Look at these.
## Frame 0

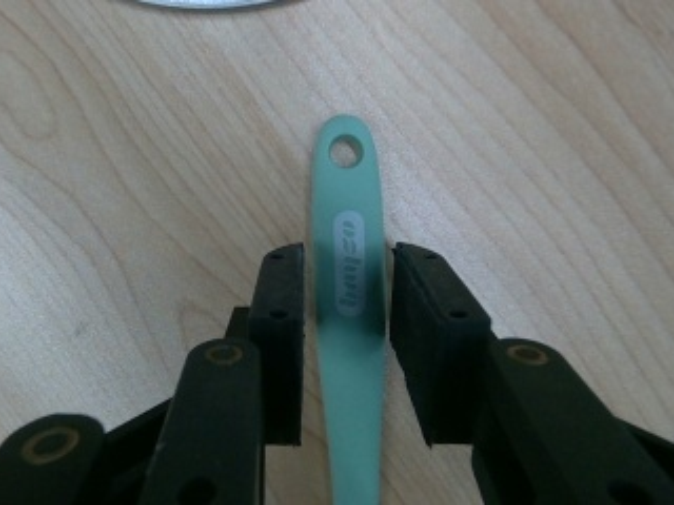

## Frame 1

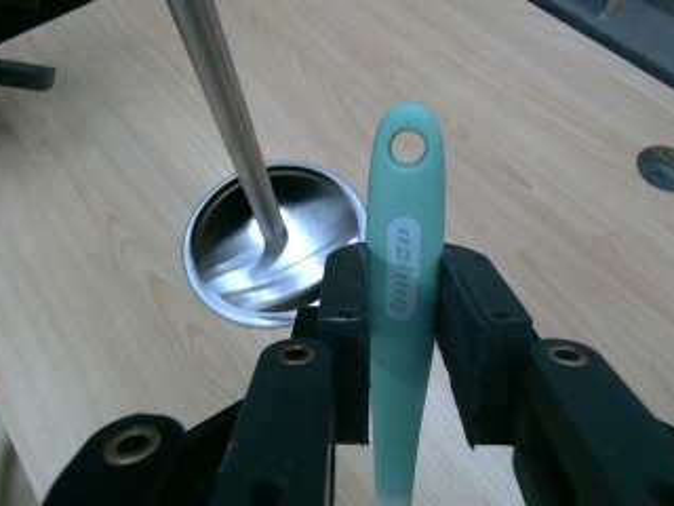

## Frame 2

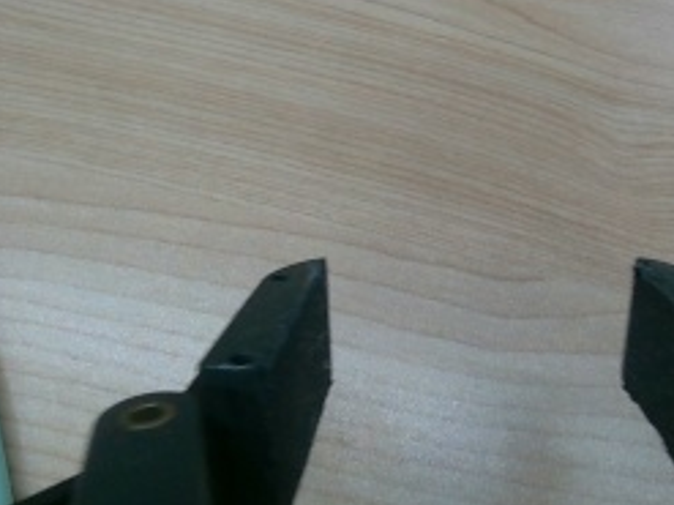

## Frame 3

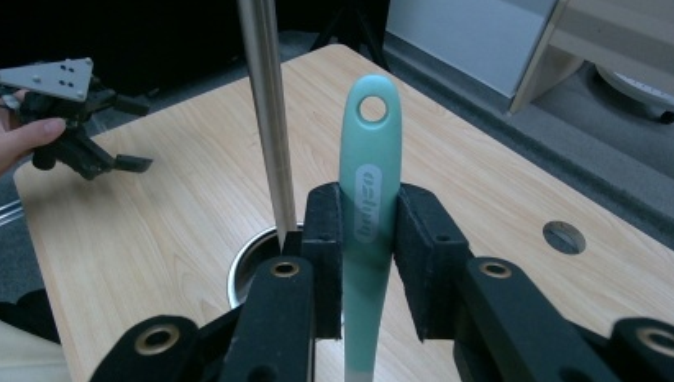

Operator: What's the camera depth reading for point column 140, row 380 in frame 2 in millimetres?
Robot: The distance between the camera and point column 140, row 380 in frame 2 comes out to 144 millimetres.
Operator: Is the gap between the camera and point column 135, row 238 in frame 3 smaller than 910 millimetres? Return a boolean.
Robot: True
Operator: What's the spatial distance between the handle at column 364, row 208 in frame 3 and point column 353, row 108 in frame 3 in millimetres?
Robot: Straight-line distance, the handle at column 364, row 208 in frame 3 to point column 353, row 108 in frame 3: 28 millimetres.
